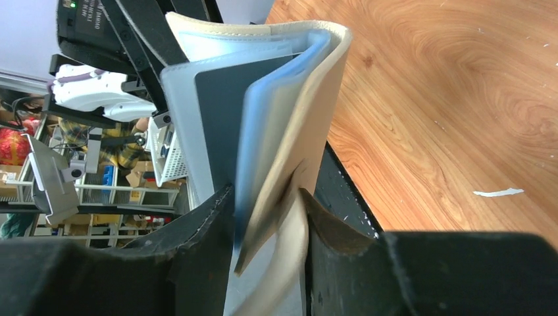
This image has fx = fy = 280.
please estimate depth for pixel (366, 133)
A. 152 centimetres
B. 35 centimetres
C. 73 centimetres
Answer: B. 35 centimetres
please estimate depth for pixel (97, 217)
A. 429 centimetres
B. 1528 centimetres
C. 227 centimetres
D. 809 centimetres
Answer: A. 429 centimetres
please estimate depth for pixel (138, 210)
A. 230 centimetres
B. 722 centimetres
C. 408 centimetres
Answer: C. 408 centimetres
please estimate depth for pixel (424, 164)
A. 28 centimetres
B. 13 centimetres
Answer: A. 28 centimetres
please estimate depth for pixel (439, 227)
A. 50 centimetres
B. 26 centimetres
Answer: B. 26 centimetres
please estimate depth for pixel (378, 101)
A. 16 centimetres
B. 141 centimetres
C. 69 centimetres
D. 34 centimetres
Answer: D. 34 centimetres
